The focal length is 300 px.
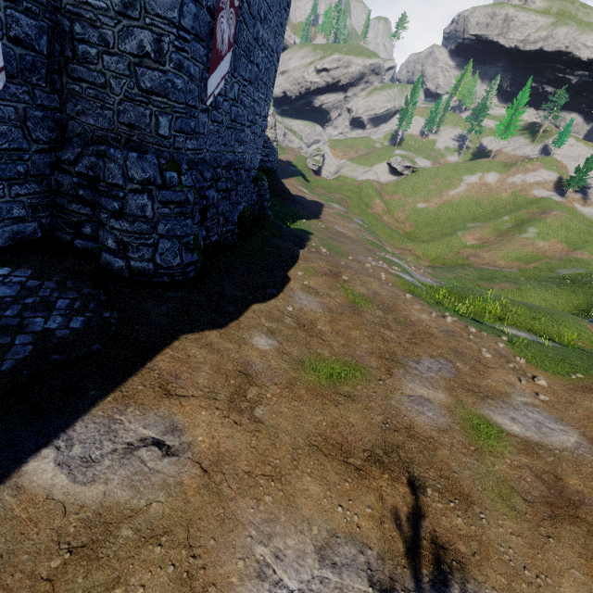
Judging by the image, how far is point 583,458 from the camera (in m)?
5.97

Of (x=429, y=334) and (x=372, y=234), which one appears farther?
(x=372, y=234)

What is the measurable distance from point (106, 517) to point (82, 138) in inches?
332

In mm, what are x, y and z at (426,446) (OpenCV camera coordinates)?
(2362, 2715, 5379)

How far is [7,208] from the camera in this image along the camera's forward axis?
22.1ft

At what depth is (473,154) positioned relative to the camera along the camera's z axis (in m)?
79.8

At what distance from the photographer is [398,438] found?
17.6 ft

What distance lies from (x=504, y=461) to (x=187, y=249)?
27.5 feet

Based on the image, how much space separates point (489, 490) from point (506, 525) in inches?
20.4

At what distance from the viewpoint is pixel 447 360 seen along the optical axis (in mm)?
8133

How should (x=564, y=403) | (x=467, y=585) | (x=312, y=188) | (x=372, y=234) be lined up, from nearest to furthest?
(x=467, y=585), (x=564, y=403), (x=372, y=234), (x=312, y=188)

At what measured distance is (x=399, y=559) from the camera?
3678 millimetres

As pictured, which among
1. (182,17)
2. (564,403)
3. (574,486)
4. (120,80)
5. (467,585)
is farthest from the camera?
(564,403)

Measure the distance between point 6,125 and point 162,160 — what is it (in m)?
2.98

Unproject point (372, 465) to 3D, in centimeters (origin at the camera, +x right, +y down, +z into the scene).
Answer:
(122, 269, 472)

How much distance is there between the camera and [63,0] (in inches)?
251

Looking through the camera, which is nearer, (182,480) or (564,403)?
(182,480)

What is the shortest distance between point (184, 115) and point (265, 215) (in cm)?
954

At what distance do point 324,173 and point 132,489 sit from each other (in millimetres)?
81628

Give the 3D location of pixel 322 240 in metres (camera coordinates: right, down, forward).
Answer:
(1.71, -3.63, 19.19)

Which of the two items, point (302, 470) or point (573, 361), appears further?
point (573, 361)

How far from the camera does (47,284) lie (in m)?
6.27

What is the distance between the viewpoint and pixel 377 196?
207 ft
